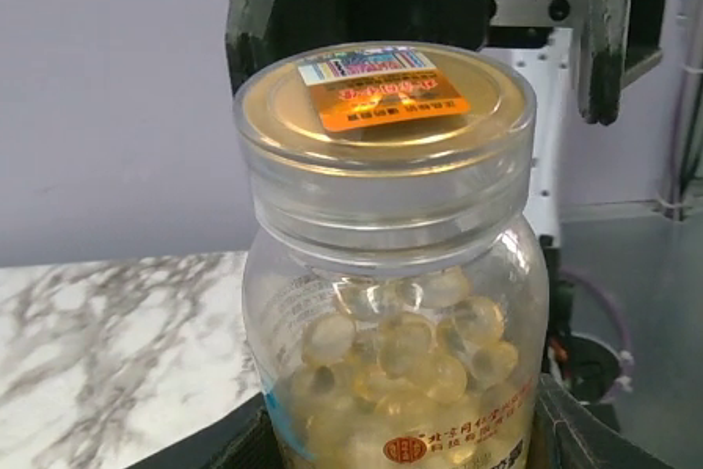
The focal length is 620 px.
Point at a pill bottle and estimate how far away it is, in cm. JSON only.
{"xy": [396, 279], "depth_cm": 8.1}
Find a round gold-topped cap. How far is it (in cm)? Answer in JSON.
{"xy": [276, 113], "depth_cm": 7.3}
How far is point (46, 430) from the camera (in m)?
0.545
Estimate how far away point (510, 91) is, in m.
0.081
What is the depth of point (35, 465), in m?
0.516
